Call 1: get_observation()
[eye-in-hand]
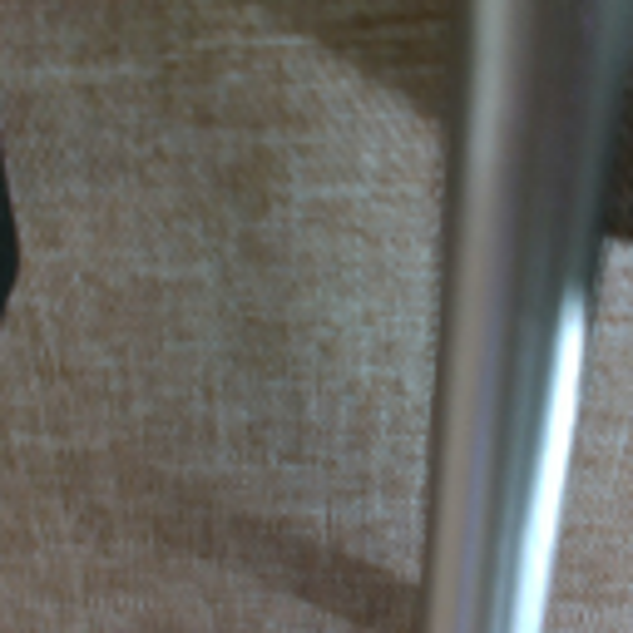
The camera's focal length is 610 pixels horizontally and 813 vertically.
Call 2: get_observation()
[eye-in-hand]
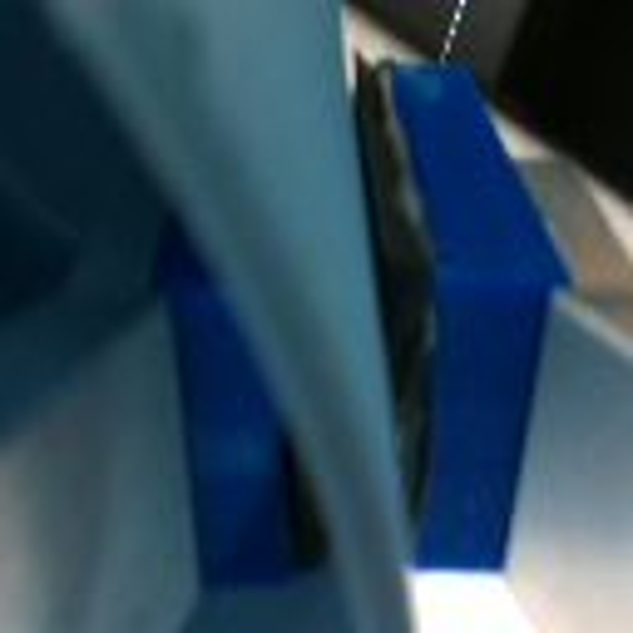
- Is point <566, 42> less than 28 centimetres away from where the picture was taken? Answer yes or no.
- no
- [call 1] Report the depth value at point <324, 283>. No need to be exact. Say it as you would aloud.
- seven centimetres
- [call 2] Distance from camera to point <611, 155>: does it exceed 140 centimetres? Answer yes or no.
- no
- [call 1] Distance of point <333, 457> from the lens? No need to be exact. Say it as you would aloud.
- eight centimetres
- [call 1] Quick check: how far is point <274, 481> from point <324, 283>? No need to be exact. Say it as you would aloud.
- two centimetres
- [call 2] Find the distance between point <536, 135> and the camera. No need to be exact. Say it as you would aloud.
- sixty-six centimetres
